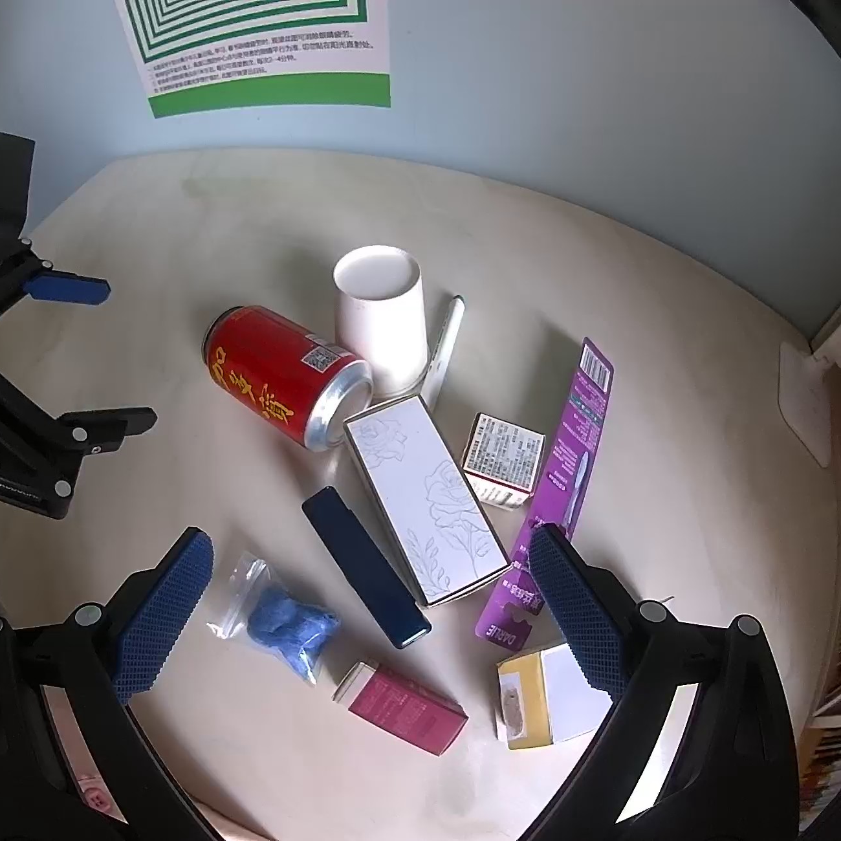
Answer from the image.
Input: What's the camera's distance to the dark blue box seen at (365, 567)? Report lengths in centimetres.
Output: approximately 18.3 cm
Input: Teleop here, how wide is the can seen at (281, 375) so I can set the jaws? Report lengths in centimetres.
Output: approximately 5.9 cm
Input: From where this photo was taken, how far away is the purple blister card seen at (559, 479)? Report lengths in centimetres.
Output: approximately 22.6 cm
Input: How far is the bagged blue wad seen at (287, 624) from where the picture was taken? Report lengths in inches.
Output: approximately 7.7 in
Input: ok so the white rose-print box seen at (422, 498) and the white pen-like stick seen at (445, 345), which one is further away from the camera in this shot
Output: the white pen-like stick
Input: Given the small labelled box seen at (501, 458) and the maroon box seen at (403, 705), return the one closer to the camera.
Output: the maroon box
